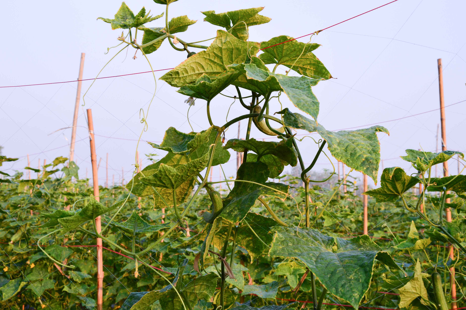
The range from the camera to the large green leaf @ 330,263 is 583 mm.
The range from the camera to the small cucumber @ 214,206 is 698 mm.
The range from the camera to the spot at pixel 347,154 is 594 mm.
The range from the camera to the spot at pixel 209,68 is 694 mm.
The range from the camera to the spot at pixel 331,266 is 577 mm.
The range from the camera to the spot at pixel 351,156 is 592 mm.
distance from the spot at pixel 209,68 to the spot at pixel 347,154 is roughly 253 mm
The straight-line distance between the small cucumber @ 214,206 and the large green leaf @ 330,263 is 205 mm.
